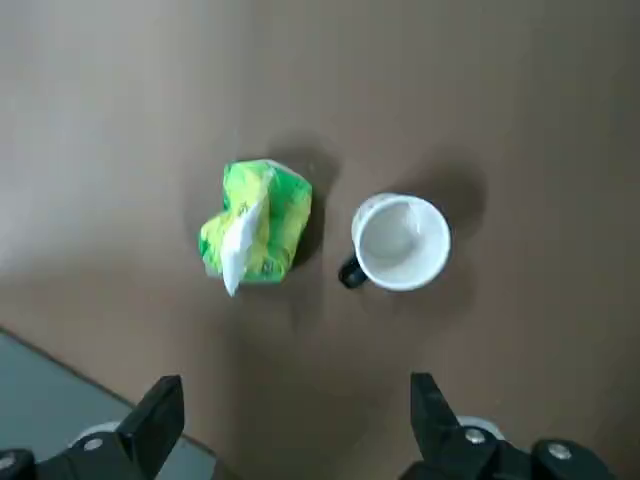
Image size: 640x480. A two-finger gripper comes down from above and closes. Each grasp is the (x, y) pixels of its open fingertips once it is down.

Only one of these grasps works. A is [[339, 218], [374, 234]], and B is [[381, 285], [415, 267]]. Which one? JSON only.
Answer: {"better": "A", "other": "finger_hits_object"}

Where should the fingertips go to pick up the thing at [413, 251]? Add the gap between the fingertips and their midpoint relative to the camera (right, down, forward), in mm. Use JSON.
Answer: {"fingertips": [[346, 250], [408, 235]], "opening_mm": 69, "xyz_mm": [61, 2, 419]}

